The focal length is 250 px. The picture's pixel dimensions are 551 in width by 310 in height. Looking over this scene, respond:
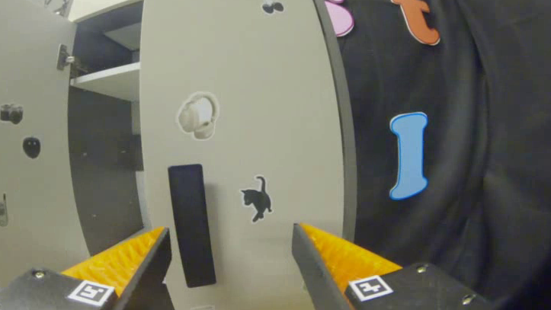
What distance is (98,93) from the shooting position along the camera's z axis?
447 millimetres

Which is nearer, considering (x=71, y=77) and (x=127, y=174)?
(x=71, y=77)

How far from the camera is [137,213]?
625mm

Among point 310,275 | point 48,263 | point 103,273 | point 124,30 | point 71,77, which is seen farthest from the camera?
point 124,30

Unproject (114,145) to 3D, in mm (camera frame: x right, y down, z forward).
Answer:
(-406, -20, 526)

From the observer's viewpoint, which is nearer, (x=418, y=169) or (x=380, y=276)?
(x=380, y=276)

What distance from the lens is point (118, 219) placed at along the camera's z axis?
51.6 cm

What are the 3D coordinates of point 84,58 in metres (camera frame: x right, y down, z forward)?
(-0.410, -0.235, 0.374)

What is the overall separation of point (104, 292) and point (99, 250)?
52.5 cm

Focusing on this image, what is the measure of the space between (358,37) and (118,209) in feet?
2.983

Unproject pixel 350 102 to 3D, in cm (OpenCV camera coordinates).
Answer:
(23.3, -17.2, 70.2)

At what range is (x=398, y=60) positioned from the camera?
694 mm

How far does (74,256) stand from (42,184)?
0.597 feet

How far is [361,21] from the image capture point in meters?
0.672

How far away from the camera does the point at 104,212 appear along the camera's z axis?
1.515ft

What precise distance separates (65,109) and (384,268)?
20.93 inches

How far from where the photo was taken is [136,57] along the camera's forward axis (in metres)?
0.611

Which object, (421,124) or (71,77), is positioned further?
(421,124)

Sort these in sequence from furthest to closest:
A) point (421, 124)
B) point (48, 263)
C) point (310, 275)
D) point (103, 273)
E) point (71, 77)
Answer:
point (421, 124) > point (71, 77) > point (48, 263) > point (310, 275) > point (103, 273)

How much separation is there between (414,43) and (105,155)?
1.041 m

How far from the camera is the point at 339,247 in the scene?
12.4 cm

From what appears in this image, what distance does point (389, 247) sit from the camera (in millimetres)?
767

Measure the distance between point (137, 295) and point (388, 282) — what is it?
10.1 centimetres
